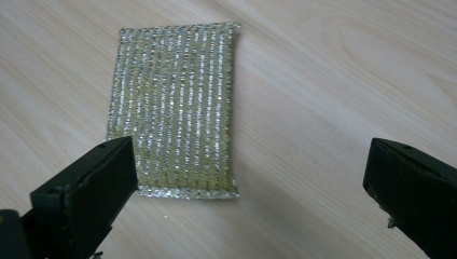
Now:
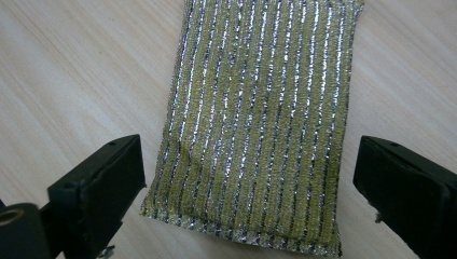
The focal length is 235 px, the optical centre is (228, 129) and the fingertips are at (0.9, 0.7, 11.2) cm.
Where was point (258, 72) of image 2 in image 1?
[165, 77]
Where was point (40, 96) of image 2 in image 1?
[20, 118]
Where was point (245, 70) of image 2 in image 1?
[157, 77]
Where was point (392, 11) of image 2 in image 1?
[264, 26]
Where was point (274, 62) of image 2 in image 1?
[177, 69]
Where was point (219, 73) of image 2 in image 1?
[140, 81]
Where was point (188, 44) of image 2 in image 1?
[120, 66]
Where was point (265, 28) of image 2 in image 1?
[171, 48]
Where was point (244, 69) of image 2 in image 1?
[156, 77]
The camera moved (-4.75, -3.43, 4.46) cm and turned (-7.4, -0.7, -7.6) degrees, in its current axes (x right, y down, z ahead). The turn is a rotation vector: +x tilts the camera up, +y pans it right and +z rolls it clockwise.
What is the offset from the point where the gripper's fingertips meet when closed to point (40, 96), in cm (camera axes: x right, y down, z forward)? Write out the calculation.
In image 1: (20, 118)
Lens distortion: small
With the camera's turn undone = (20, 118) rotated by (7.4, 0.7, 7.6) degrees = (26, 60)
Shift in y = 60 − 96 = -36 px
Pixels from centre = 60 − 129 = -69 px
Depth = (focal length × move down − pixels from centre × move ahead) ÷ shift = (235 × (-3.43) − (-69) × 4.46) ÷ (-36) = (-806.05 − (-307.74)) ÷ (-36) = -498.31 ÷ (-36) = 13.8 cm
Right of the camera = (x − centre x) × depth ÷ focal length = (40 − 228) × 13.8 ÷ 235 = -11.0 cm
Down from the camera = (y − centre y) × depth ÷ focal length = (96 − 129) × 13.8 ÷ 235 = -1.9 cm
Offset = (right, down, depth) − fingertips = (-11.0, -1.9, 13.8) − (0.9, 0.7, 11.2) = (-11.9, -2.6, 2.6) cm
Between the fingers? no
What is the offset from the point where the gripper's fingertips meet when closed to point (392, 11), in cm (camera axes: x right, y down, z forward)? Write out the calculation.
In image 1: (264, 26)
Lens distortion: small
With the camera's turn undone = (264, 26) rotated by (7.4, 0.7, 7.6) degrees = (286, -6)
Shift in x = 286 − 392 = -106 px
Pixels from centre = 286 − 228 = 58 px
Depth = (focal length × move right − pixels from centre × move ahead) ÷ shift = (235 × (-4.75) − 58 × 4.46) ÷ (-106) = (-1116.25 − 258.68) ÷ (-106) = -1374.93 ÷ (-106) = 13.0 cm
Right of the camera = (x − centre x) × depth ÷ focal length = (392 − 228) × 13.0 ÷ 235 = 9.1 cm
Down from the camera = (y − centre y) × depth ÷ focal length = (11 − 129) × 13.0 ÷ 235 = -6.5 cm
Offset = (right, down, depth) − fingertips = (9.1, -6.5, 13.0) − (0.9, 0.7, 11.2) = (8.2, -7.2, 1.8) cm
Between the fingers? no
